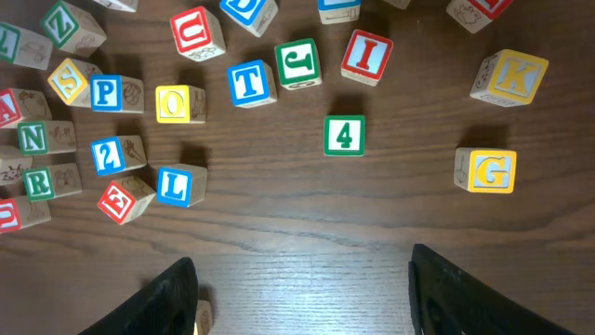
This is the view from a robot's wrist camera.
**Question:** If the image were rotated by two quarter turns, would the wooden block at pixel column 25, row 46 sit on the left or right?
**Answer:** right

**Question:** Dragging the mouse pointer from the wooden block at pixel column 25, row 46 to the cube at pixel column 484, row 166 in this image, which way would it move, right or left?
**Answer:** right

